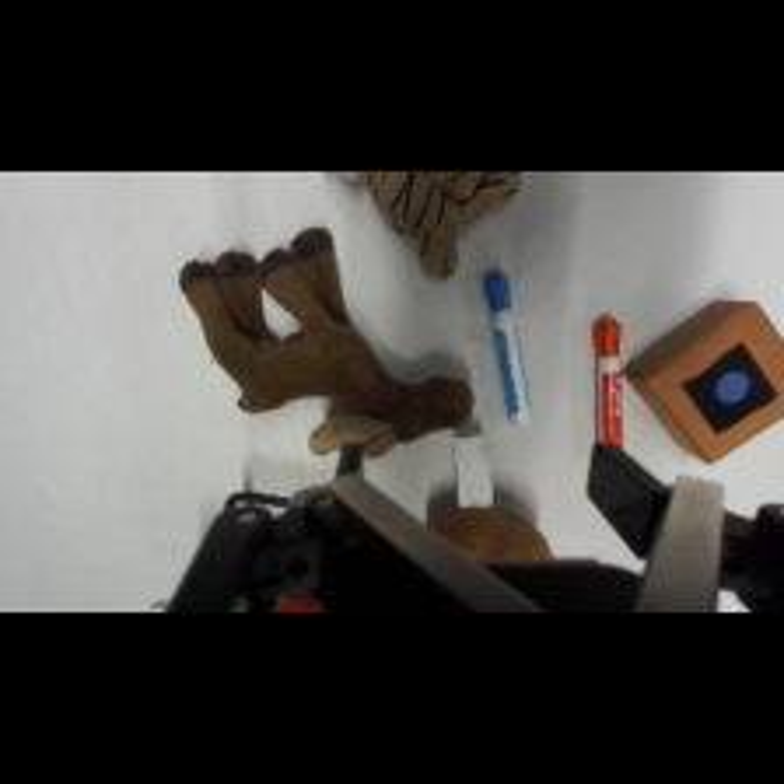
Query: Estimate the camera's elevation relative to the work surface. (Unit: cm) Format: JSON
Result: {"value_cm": 34.6}
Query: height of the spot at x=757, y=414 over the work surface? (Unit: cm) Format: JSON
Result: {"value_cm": 3.7}
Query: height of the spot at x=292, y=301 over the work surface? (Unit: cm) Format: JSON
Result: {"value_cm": 3.5}
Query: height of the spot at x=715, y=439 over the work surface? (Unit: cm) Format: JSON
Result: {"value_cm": 3.7}
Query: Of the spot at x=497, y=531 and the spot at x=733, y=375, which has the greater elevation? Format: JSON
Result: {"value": "spot at x=497, y=531"}
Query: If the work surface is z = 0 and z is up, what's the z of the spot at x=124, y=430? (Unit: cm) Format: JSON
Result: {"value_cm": 0.0}
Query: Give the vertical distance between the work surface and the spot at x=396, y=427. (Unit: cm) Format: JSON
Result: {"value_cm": 5.1}
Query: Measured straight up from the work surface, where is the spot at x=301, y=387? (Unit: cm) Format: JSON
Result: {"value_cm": 4.7}
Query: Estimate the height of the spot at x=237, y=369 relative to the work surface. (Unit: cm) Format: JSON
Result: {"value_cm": 4.5}
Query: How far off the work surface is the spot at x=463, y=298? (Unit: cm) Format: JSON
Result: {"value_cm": 0.0}
